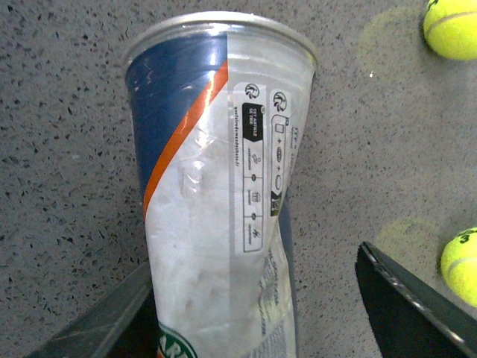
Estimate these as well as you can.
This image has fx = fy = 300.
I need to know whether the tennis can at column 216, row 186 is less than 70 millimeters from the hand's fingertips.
Yes.
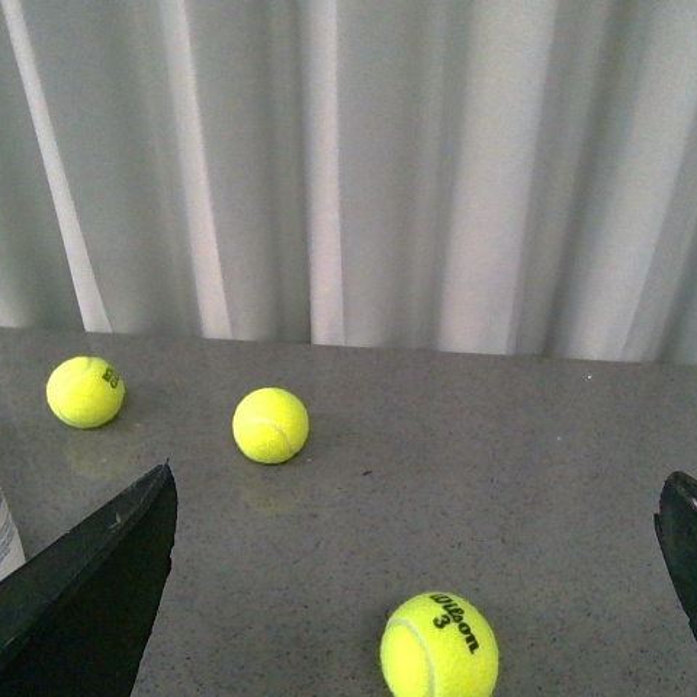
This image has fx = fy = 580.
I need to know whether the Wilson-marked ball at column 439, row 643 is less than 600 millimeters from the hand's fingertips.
Yes.
